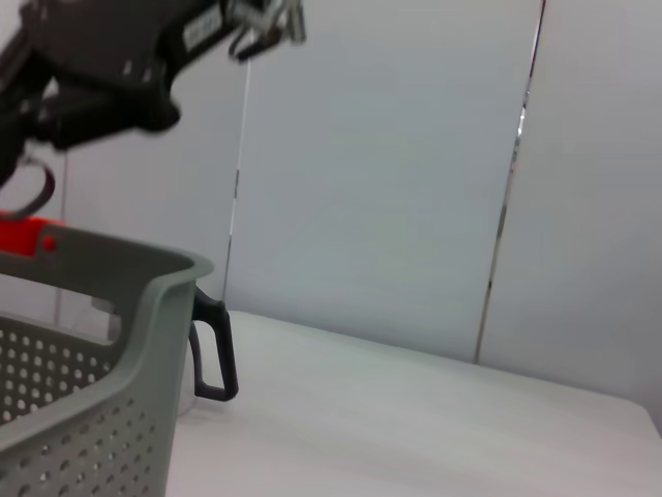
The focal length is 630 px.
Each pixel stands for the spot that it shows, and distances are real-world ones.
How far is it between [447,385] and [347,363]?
0.12 metres

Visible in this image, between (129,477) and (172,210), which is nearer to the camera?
(129,477)

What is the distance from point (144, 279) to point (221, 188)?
562 millimetres

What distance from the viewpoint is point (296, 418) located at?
607mm

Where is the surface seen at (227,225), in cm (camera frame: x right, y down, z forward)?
(-14.5, -4.0, 93.7)

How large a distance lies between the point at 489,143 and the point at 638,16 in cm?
22.7

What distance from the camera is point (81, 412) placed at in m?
0.23

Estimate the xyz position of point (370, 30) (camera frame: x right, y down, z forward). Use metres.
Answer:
(0.063, -0.301, 0.862)

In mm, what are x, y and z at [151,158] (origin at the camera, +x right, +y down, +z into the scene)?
(-194, -104, 710)

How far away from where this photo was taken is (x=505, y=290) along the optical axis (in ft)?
2.80

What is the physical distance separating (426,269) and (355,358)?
16.8 cm

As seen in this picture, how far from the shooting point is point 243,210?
94.0 centimetres

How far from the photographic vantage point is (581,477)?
1.878ft

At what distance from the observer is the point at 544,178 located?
2.705 feet

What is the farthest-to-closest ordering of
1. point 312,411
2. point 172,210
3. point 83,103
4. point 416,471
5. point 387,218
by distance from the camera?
1. point 387,218
2. point 172,210
3. point 312,411
4. point 416,471
5. point 83,103

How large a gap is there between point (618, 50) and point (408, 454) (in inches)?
22.09

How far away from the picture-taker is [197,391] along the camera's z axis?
0.58 metres

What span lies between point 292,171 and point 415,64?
22.5 centimetres

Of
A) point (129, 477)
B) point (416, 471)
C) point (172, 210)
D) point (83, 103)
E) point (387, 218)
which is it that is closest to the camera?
point (129, 477)

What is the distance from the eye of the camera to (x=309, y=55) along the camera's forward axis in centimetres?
88.8

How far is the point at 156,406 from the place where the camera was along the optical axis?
296 millimetres

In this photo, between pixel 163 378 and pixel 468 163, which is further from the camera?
pixel 468 163

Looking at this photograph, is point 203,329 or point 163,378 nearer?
point 163,378
